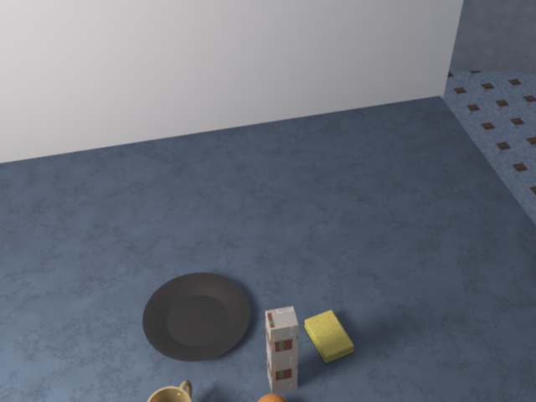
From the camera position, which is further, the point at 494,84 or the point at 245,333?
the point at 494,84

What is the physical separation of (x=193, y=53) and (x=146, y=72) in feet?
0.427

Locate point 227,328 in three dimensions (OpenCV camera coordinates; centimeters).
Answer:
(-8.3, 26.1, 130.1)

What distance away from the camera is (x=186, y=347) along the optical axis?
1.268 m

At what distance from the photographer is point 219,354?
4.064 feet

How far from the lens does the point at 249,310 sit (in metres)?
1.313

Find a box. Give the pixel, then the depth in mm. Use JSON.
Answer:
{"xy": [282, 348], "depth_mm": 1100}

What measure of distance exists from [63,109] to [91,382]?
2.402 feet

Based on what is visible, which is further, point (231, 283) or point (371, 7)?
point (371, 7)

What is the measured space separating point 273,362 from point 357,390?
19.2 cm

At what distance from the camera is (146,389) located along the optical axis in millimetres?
1213

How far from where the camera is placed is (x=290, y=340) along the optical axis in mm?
1087

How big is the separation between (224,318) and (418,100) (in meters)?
0.934

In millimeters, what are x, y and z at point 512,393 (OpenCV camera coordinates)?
(458, 360, 1193)

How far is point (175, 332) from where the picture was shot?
129.8 cm

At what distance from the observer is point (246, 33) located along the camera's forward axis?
159.9cm

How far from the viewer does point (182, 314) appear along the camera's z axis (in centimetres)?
133.0
